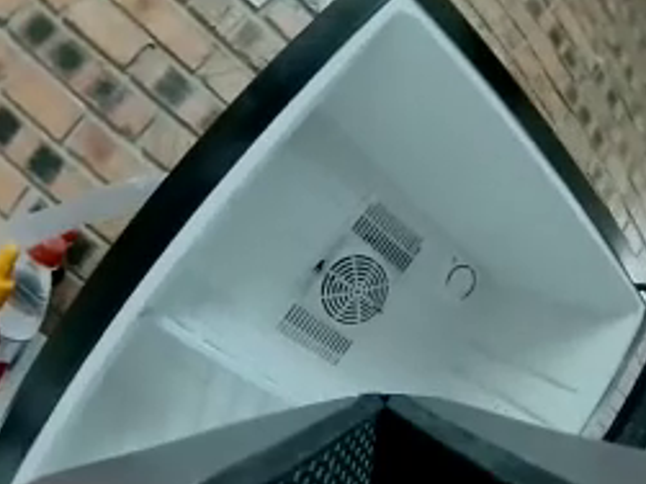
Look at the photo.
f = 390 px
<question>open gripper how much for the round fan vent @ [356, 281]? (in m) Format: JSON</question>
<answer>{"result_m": 0.075}</answer>
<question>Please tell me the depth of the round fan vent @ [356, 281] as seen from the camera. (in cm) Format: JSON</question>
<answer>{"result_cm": 43.2}</answer>
